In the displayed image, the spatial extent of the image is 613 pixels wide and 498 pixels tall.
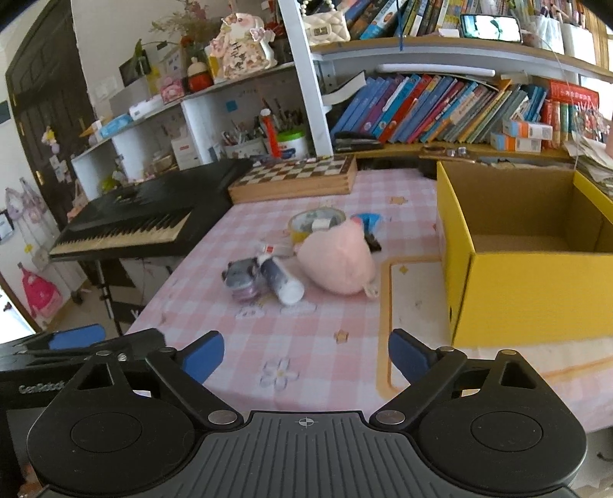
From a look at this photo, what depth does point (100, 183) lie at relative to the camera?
1091 mm

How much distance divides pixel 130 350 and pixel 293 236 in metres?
0.315

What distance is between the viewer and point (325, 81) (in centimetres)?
77.7

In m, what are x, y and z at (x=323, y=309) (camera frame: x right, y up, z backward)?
(0.019, -0.053, -0.336)

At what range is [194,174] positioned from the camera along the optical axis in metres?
0.776

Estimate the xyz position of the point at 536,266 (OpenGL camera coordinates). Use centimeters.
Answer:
(17.6, -0.2, -16.9)

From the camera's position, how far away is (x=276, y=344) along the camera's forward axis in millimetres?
307

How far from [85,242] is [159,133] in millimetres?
591

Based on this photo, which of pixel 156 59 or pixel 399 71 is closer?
pixel 399 71

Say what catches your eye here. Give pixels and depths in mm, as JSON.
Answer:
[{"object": "box", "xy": [529, 276], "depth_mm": 176}, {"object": "plush", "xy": [339, 264], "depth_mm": 313}]

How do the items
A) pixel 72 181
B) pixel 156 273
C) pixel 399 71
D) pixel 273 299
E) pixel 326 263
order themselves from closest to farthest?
1. pixel 326 263
2. pixel 273 299
3. pixel 399 71
4. pixel 156 273
5. pixel 72 181

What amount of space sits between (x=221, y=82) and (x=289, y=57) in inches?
8.00

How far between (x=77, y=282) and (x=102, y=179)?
139.8 cm

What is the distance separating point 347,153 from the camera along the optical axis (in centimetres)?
67.9

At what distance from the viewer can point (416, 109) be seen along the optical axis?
24.40 inches

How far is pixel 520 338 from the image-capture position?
0.219 meters

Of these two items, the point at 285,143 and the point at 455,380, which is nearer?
the point at 455,380

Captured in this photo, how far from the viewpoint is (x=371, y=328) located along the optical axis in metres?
0.298
